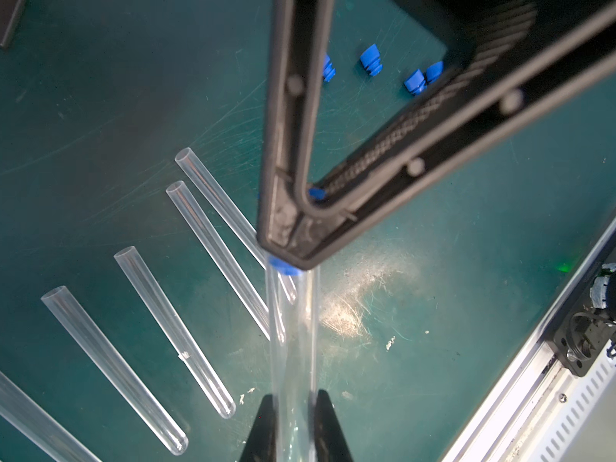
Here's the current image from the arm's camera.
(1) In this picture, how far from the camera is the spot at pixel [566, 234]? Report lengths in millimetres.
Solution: 322 millimetres
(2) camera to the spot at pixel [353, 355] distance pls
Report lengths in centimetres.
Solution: 24.4 centimetres
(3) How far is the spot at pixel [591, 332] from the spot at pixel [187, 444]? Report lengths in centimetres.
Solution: 43.7 centimetres
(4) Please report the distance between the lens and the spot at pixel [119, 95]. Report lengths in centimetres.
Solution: 19.3 centimetres
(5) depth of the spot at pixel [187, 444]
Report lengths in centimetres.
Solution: 20.0 centimetres
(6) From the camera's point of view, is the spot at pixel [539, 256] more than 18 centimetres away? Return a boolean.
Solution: true
